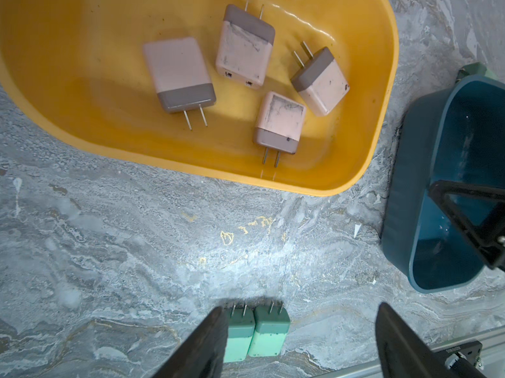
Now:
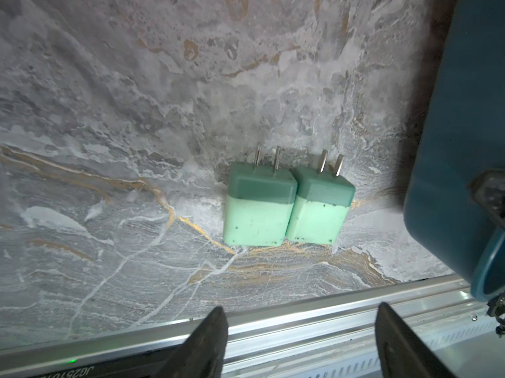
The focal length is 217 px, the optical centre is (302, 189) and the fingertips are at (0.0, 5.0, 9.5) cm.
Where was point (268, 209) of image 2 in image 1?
[237, 341]
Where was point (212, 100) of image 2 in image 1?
[210, 280]
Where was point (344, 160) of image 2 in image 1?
[286, 299]
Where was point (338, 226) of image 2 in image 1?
[281, 343]
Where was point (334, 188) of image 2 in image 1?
[277, 324]
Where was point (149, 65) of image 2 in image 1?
[180, 270]
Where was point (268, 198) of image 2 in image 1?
[238, 335]
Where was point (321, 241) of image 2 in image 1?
[270, 354]
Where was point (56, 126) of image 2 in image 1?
[127, 304]
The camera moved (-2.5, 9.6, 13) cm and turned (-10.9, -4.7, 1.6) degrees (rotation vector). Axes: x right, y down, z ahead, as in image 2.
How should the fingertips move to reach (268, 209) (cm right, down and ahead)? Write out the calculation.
Same point in image 1: (237, 341)
Lens distortion: small, but non-square pixels can throw off triangulation
Estimated depth ≈ 13.1 cm
Right of the camera = (x − centre x) × depth ÷ focal length = (268 − 302) × 13.1 ÷ 217 = -2.1 cm
Down from the camera = (y − centre y) × depth ÷ focal length = (209 − 189) × 13.1 ÷ 217 = 1.2 cm
Offset = (right, down, depth) − fingertips = (-2.1, 1.2, 13.1) − (0.0, 5.0, 9.5) = (-2.1, -3.8, 3.6) cm
Would closing now pinch that exact spot? no
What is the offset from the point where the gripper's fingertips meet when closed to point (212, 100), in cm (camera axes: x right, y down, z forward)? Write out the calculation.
Same point in image 1: (210, 280)
Lens distortion: small, but non-square pixels can throw off triangulation
Estimated depth ≈ 12.4 cm
Right of the camera ≈ -5.2 cm
Down from the camera ≈ -4.8 cm
Offset = (right, down, depth) − fingertips = (-5.2, -4.8, 12.4) − (0.0, 5.0, 9.5) = (-5.2, -9.8, 2.9) cm
Would closing now pinch that exact spot? no
